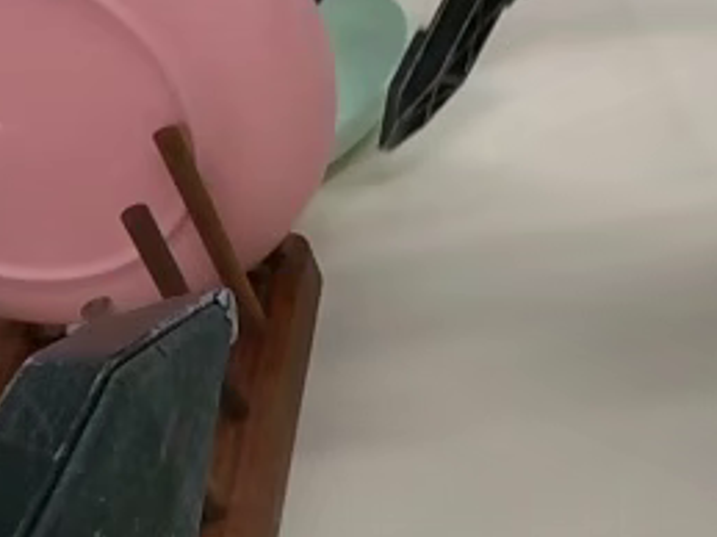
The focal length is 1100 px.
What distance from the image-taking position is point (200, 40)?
31.8 cm

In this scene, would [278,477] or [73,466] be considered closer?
[73,466]

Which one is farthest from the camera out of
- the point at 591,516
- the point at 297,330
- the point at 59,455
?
the point at 297,330

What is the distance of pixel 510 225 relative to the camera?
0.40 metres

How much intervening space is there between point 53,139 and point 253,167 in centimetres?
6.1

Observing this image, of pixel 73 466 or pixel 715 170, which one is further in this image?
pixel 715 170

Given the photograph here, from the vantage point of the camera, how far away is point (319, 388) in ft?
1.19

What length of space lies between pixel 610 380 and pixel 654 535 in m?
0.06

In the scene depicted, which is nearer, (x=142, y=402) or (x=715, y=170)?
(x=142, y=402)

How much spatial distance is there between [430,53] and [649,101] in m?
0.09

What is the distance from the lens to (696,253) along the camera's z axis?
0.36 meters

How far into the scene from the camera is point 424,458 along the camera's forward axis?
324mm

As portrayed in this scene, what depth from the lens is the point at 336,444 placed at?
339 mm

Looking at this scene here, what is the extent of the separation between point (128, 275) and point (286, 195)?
0.06 metres

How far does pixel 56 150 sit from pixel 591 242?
17.8 cm

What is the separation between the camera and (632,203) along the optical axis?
38.8cm

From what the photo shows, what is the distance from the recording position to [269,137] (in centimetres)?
33.8

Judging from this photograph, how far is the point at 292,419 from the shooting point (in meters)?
0.35

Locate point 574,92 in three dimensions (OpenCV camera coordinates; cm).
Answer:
(9.2, -7.5, 45.8)

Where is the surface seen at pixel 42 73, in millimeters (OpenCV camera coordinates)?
(-91, -57, 332)

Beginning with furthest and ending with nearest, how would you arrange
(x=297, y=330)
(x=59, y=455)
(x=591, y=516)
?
(x=297, y=330) > (x=591, y=516) > (x=59, y=455)

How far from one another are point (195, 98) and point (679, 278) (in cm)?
16.3

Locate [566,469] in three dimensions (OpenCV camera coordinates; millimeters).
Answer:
(59, 57, 304)
